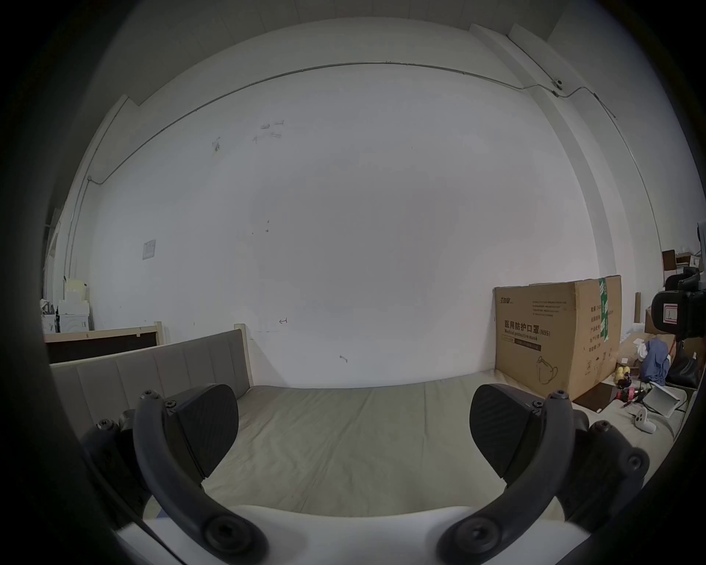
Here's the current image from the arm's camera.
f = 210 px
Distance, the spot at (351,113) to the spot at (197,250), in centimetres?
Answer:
151.1 centimetres.
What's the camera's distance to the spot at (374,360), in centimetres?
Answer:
110.8 centimetres.
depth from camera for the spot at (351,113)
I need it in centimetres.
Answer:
121.8 centimetres.
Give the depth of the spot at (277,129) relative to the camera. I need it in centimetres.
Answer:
124.6 centimetres.
